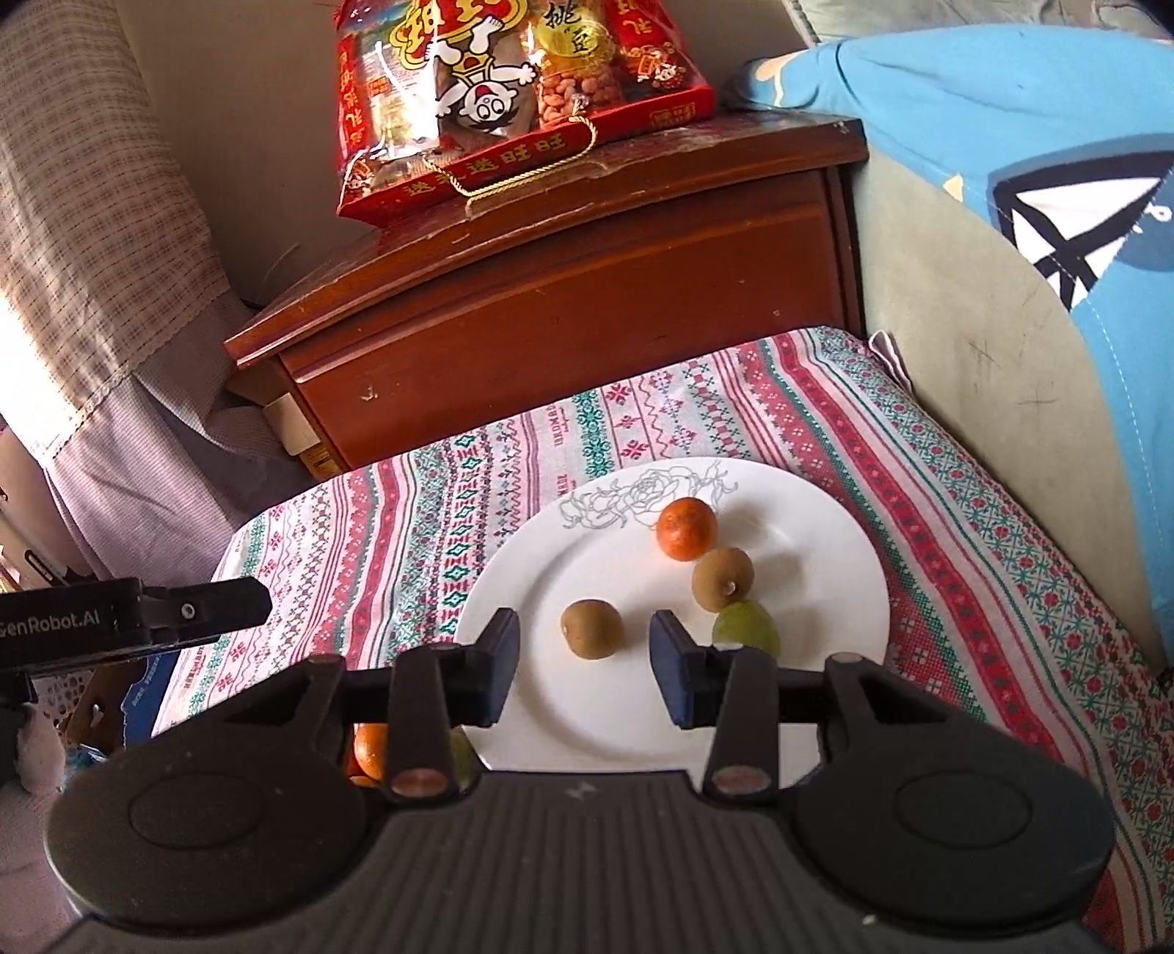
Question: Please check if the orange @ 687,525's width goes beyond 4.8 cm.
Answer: No

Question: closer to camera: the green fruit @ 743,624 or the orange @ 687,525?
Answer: The green fruit

